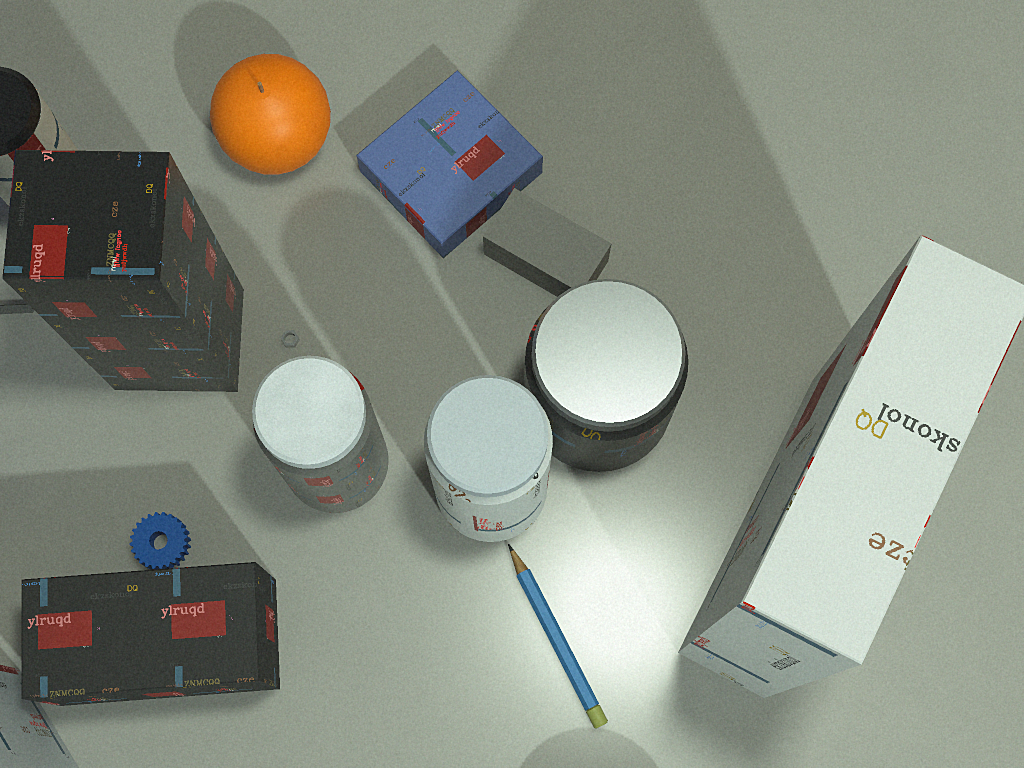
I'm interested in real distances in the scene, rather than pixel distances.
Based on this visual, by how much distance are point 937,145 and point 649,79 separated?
18.6cm

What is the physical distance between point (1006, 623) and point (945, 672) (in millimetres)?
47

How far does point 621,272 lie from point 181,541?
31.0cm

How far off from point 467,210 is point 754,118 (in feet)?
0.644

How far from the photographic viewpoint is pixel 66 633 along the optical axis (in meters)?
0.843

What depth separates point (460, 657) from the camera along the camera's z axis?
917 mm

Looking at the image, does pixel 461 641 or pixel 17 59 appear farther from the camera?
pixel 17 59

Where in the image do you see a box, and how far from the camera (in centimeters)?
[149, 634], 84.3 centimeters

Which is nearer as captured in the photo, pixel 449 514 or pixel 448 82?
pixel 449 514

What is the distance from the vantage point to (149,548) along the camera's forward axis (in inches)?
36.20

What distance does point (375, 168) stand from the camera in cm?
96.0

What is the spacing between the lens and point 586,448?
879 mm

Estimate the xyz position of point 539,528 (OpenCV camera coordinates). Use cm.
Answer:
(1.6, 8.5, 93.5)

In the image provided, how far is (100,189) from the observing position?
2.474 feet

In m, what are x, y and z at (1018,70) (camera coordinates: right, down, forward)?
(0.323, -0.200, 1.007)

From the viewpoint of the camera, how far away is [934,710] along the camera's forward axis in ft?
2.983

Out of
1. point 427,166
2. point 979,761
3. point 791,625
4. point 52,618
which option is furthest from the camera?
point 427,166

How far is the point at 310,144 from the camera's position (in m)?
0.950
